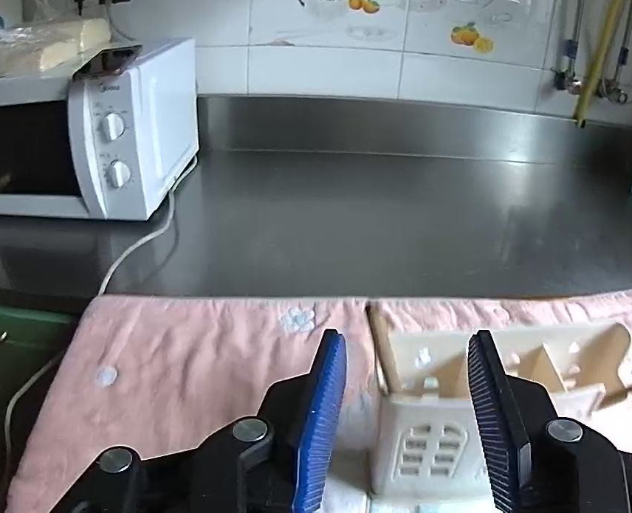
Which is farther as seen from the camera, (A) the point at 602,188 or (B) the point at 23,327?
(A) the point at 602,188

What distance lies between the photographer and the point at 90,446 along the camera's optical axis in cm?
36.4

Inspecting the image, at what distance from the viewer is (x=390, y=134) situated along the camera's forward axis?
3.194ft

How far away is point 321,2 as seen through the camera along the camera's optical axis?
0.835 m

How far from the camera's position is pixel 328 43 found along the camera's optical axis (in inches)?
34.82

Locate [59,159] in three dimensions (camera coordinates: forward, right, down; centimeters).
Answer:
(64.6, -42.5, -14.6)

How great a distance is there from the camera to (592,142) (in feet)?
3.135

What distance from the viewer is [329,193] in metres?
0.819

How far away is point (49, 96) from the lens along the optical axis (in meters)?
0.587

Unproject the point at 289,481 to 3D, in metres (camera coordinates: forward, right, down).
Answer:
(0.074, -0.006, 0.040)

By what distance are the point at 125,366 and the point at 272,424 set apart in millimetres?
423

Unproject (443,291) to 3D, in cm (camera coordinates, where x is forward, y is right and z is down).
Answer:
(57.8, 16.5, 4.6)

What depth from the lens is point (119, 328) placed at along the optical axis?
1.633 feet

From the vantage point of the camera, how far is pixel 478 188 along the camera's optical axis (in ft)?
2.794

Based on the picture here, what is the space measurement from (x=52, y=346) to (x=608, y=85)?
1246mm

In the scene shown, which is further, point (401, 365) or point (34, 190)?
point (34, 190)

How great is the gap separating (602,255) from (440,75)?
0.522 m

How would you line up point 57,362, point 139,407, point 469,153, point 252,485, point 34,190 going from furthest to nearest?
point 469,153 → point 34,190 → point 57,362 → point 139,407 → point 252,485

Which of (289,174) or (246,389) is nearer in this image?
(246,389)

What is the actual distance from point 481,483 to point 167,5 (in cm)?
98.7

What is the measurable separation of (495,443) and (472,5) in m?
0.975

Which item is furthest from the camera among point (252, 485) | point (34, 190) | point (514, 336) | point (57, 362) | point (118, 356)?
point (34, 190)

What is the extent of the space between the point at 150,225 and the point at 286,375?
0.389 metres
